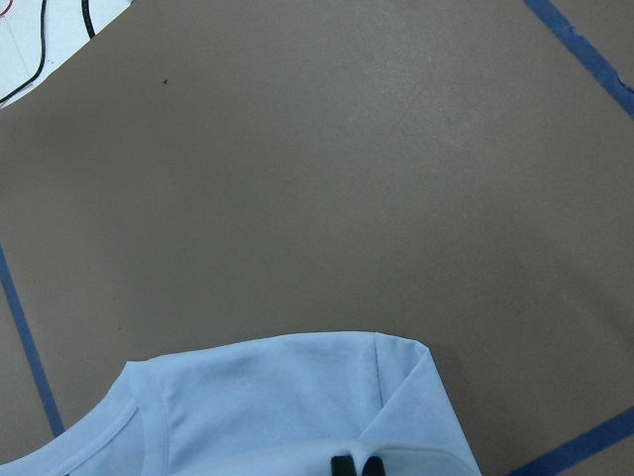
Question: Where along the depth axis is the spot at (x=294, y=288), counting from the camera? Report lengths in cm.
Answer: The spot at (x=294, y=288) sits about 27.1 cm away.

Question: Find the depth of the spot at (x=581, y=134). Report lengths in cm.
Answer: Looks like 23.5 cm.

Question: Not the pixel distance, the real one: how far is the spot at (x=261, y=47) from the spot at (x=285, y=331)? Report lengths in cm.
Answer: 18.8 cm or so.

